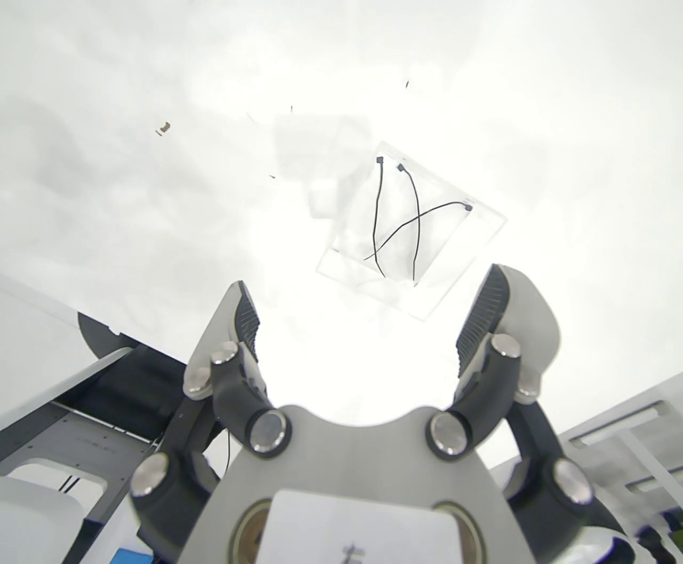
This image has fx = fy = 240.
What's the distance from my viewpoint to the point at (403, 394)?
The depth is 28.5 centimetres.
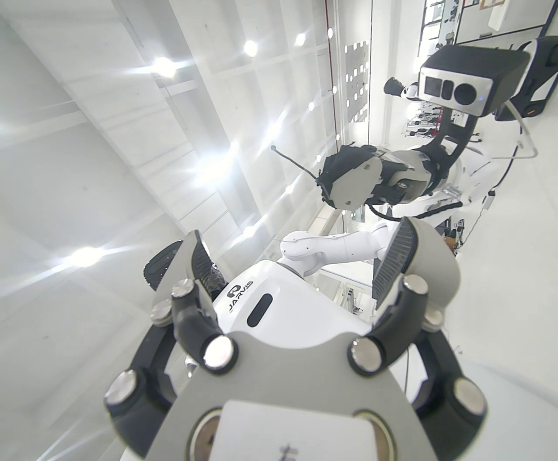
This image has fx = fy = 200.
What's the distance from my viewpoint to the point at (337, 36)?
The depth is 556.5 centimetres.
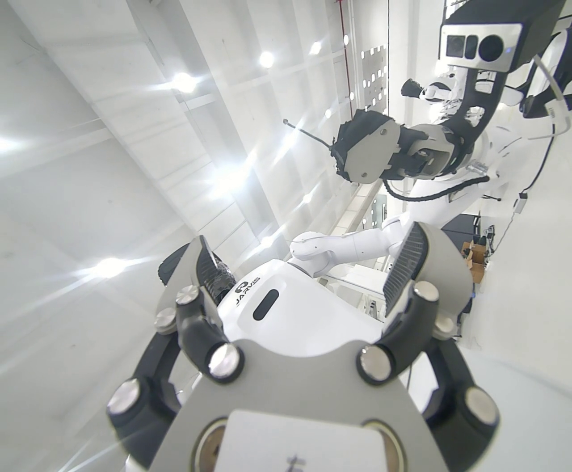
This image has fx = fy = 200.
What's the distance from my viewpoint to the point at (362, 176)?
The depth is 23.1 centimetres.
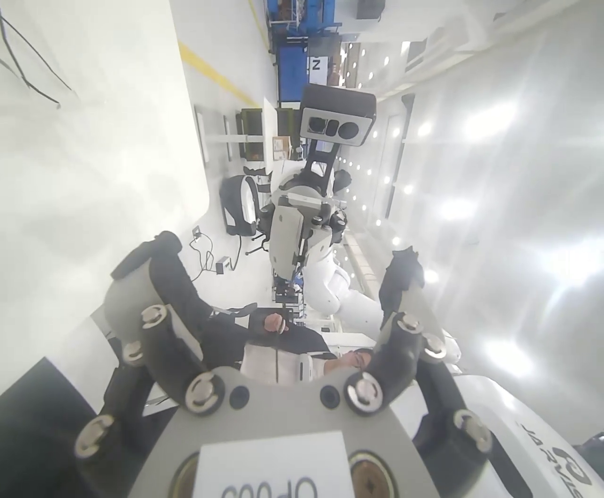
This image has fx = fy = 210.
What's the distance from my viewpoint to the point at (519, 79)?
The depth is 345.4 centimetres.
